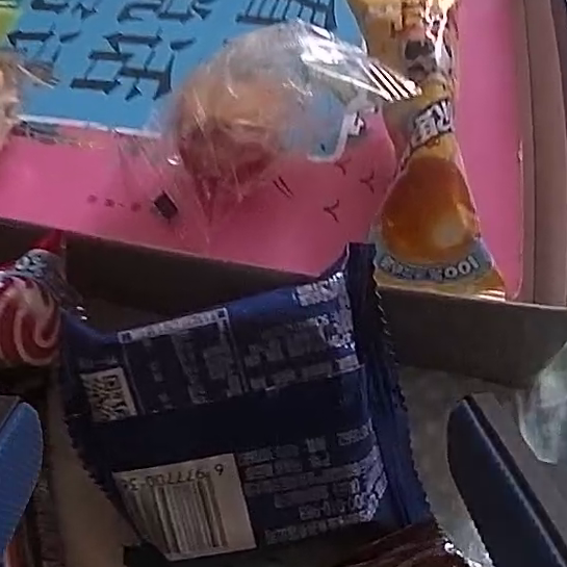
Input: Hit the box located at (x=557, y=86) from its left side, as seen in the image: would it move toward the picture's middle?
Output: no
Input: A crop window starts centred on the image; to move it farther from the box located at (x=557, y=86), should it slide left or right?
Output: left
